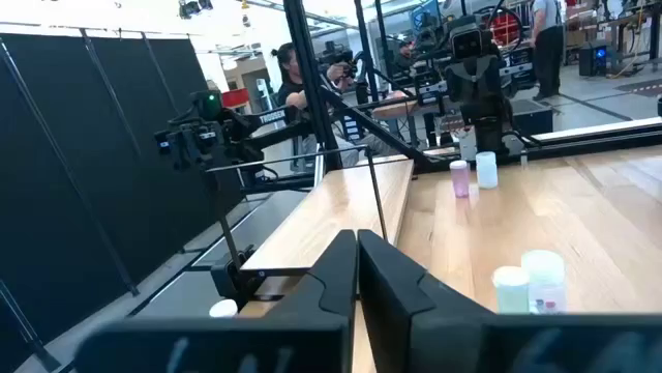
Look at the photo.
**distance from camera to the spot at pixel x=187, y=297? Measure in m.**
It's about 2.30 metres away.

**ok so the spot at pixel x=74, y=93 and the spot at pixel x=478, y=79, which one is further away from the camera in this shot**
The spot at pixel x=74, y=93 is further away.

**Now determine: the spot at pixel x=580, y=94 or the spot at pixel x=67, y=128, which is farther from the camera?**
I think the spot at pixel x=580, y=94.

**how far away is the spot at pixel x=185, y=220 from the camera in this shot
Measure in m.**
I'd estimate 3.10 metres.

